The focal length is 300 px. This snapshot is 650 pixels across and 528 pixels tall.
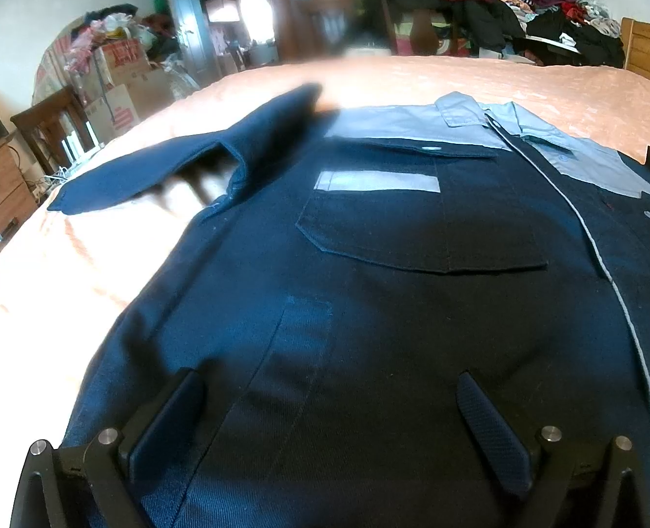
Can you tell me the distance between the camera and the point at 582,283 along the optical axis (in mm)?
110

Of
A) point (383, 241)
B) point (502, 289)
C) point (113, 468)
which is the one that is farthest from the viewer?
point (383, 241)

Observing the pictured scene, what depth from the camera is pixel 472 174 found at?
189 mm

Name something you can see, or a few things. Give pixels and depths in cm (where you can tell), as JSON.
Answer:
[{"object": "orange bedspread", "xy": [65, 264]}, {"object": "chair", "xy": [55, 127]}, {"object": "dark navy short-sleeved shirt", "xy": [382, 303], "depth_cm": 11.9}]

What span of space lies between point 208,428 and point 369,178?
16.8cm

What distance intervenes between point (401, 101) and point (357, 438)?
50.3cm

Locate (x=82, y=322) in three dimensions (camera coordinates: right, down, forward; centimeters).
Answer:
(-15.0, 3.2, 14.1)

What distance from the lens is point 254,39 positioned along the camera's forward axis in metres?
1.689

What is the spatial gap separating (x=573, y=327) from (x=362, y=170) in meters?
0.160

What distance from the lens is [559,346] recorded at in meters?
0.090

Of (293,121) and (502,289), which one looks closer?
(502,289)

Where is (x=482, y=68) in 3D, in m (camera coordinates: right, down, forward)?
(0.488, -0.634, 0.724)

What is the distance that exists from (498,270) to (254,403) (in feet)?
0.384

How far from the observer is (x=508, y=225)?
5.74 inches

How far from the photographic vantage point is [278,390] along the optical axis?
0.094 meters

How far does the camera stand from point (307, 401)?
91 millimetres

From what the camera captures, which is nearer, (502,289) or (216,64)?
(502,289)

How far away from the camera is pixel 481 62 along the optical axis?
84.4cm
